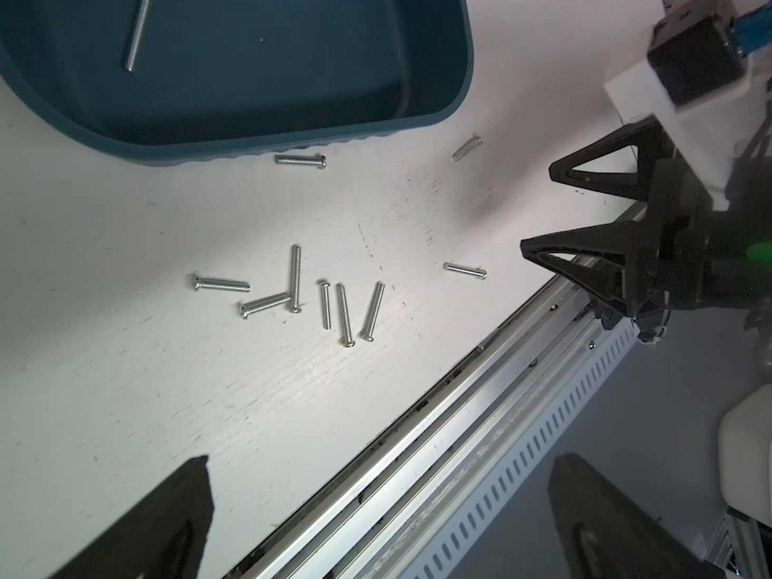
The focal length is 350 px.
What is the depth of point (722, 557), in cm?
56.6
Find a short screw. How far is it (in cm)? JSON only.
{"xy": [341, 290], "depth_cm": 26.4}
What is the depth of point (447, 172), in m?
0.312
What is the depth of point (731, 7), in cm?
15.2
